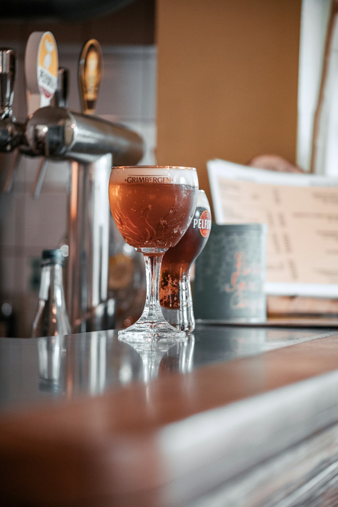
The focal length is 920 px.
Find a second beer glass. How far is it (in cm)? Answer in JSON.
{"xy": [153, 230], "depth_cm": 92.7}
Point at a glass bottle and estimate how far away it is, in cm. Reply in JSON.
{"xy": [51, 297], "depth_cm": 116.1}
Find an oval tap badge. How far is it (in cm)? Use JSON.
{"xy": [47, 65], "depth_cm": 118.1}
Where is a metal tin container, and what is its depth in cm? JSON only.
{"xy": [231, 274], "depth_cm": 115.0}
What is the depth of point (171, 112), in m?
1.636
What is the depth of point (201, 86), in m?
1.630
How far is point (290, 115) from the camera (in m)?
1.607
